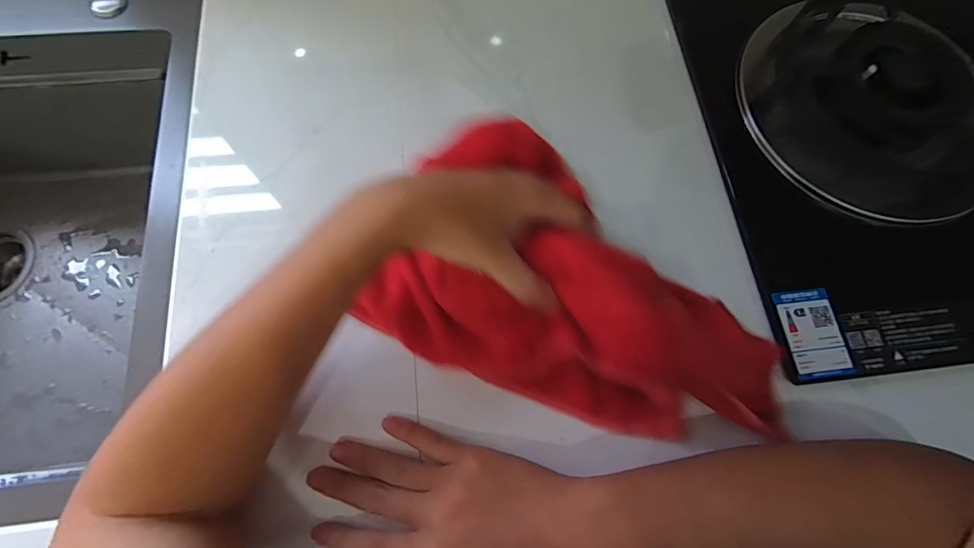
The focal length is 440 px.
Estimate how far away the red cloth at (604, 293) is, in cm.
30.4
